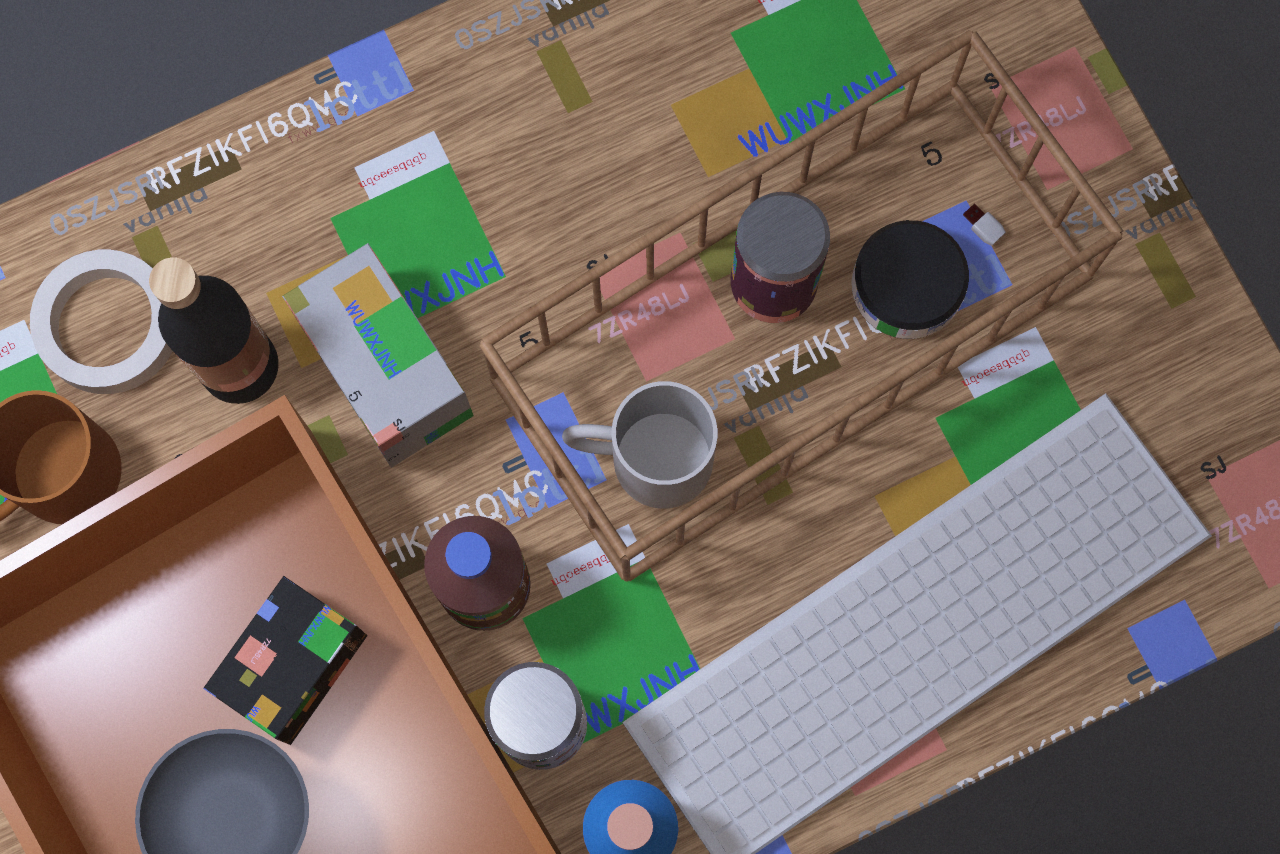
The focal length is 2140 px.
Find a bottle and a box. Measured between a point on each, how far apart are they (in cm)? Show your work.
Bottle: at (213, 332), depth ~ 145.0 cm
Box: at (379, 355), depth ~ 152.9 cm
Offset across the image ~ 10.4 cm
Depth offset = 152.9 - 145.0 = 7.9 cm
Distance = sqrt(offset across the image**2 + depth offset**2) = sqrt(10.4**2 + 7.9**2) = 13.1 cm
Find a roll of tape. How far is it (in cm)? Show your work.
Location: (54, 305)
Edges: (81, 254), (112, 393)
Size in pixels = sqrt((112 - 81)**2 + (393 - 254)**2) = 142 px
Physical size ~ 11.1 cm
Distance from the camera = focal length * physical size / size in pixels = 2140 * 11.1 / 142 = 167.3 cm
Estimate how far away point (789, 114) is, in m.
1.652
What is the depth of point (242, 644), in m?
1.500
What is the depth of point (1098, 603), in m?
1.557
